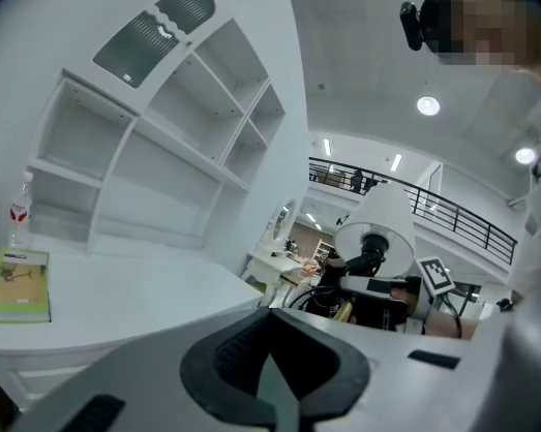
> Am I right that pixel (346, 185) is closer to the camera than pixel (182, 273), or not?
No
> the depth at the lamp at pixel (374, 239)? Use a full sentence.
The distance from the camera to the lamp at pixel (374, 239) is 264 millimeters.
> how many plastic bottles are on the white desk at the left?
one
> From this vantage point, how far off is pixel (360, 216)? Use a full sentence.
In camera coordinates, pixel (360, 216) has a depth of 262 millimeters.
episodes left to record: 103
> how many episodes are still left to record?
103 episodes
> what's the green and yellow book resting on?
The book is on the white desk.
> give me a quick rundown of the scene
It's a bright indoor space with a white desk and a mostly empty shelf unit on the left. A black gripper is at the bottom, and a white shade-like object with dark hardware and a printed marker is on the right. Behind it there's an upper level with a dark railing and ceiling lights.
